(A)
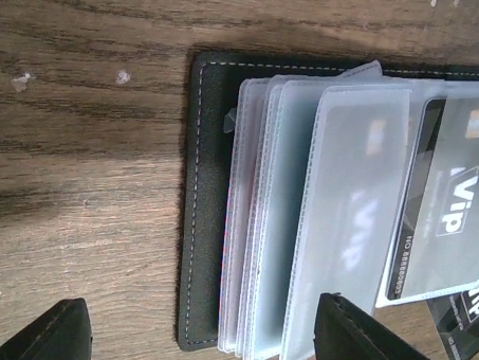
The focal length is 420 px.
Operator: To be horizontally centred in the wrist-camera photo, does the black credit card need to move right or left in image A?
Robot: Left.
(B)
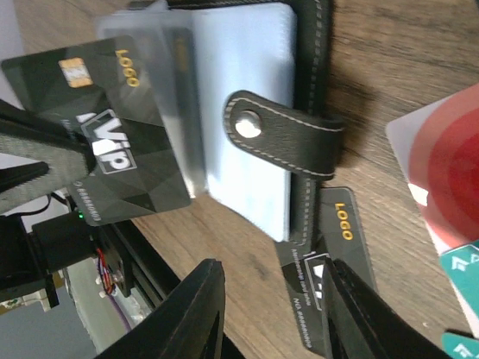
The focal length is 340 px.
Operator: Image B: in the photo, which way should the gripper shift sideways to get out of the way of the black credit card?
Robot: Right.
